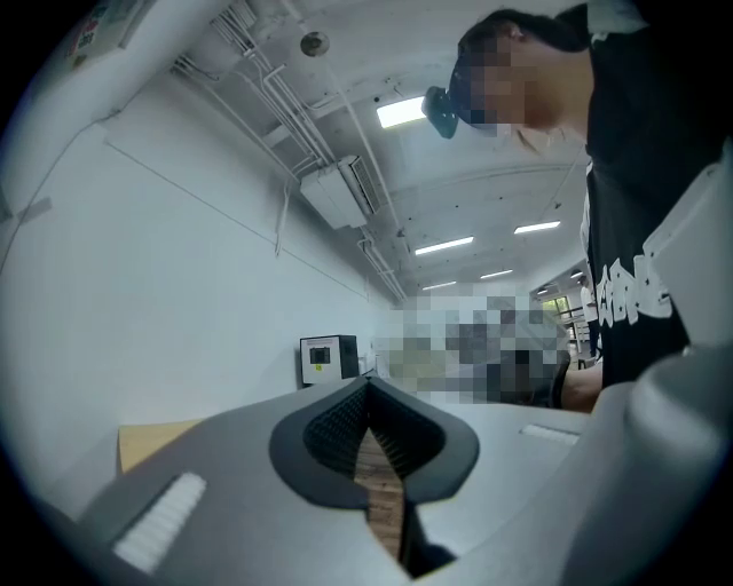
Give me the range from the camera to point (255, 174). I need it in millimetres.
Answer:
Estimated at 1383 mm.
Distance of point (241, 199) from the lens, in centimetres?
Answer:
Estimated at 120.5 cm.
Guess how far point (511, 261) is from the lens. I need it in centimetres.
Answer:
It's 554.6 cm away.
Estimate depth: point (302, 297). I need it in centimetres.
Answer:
Maybe 182.2 cm.
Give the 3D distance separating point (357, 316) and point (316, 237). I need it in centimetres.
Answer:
Around 156.3 cm, point to point.
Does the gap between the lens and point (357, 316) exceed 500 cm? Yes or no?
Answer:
No.
